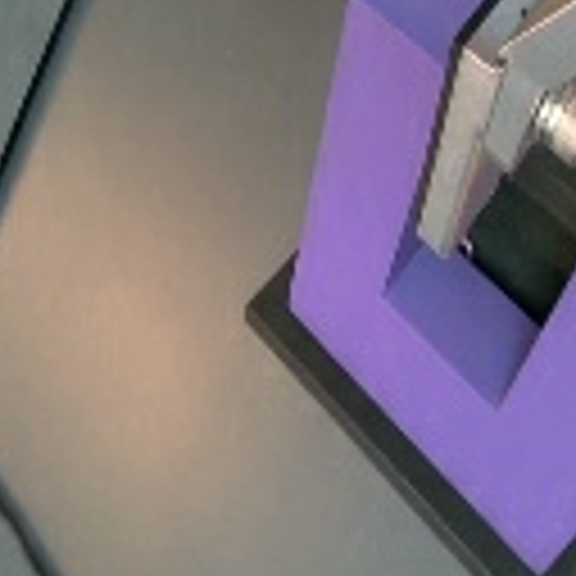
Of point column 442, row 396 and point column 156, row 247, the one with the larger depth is point column 156, row 247.
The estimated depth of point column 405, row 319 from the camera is 211 mm.
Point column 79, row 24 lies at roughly 320 mm from the camera.
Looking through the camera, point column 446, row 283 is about 220 mm away.
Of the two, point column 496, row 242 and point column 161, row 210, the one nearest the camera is point column 496, row 242.
